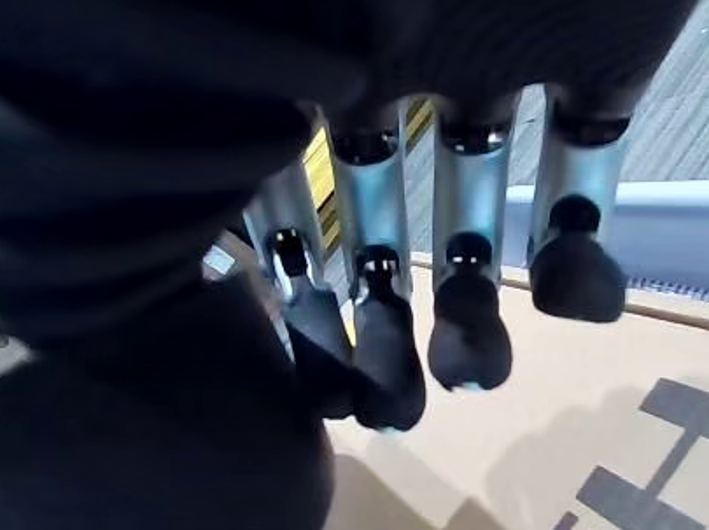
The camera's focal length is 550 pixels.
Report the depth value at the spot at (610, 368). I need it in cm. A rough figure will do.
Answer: The camera is 22 cm from the spot at (610, 368).
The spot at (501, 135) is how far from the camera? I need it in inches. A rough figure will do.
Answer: It's 4 in away.
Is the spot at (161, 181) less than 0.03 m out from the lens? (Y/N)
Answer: N
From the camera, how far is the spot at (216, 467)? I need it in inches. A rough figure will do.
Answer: That's 4 in.
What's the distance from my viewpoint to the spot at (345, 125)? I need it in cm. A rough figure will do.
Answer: Close to 9 cm.
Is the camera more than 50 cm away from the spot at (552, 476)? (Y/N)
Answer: N
